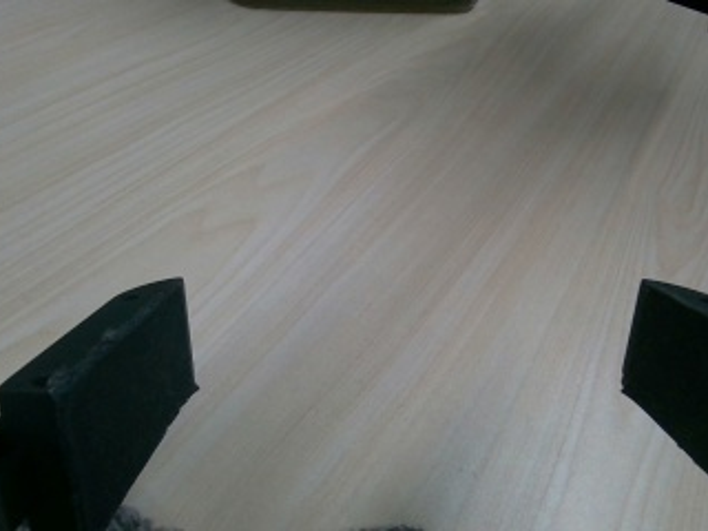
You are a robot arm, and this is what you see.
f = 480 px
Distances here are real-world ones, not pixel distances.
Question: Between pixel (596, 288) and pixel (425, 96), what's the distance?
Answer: 6.1 in

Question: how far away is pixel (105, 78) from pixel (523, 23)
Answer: 11.9 in

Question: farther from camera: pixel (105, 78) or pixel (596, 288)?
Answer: pixel (105, 78)

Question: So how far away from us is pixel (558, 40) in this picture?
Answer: 14.2 in

